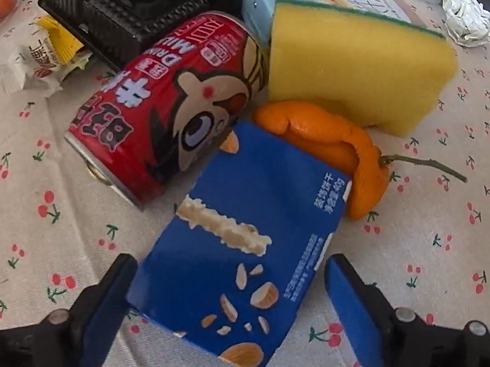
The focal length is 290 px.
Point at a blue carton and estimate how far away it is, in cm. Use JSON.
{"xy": [225, 278], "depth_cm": 9.8}
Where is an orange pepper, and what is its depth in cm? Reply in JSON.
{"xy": [323, 134], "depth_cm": 11.6}
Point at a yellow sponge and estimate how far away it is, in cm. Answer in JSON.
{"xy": [375, 69], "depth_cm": 10.1}
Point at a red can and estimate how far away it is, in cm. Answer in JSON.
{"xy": [172, 103], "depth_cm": 9.5}
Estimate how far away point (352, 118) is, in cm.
13.3
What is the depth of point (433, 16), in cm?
21.3
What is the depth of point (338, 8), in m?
0.100
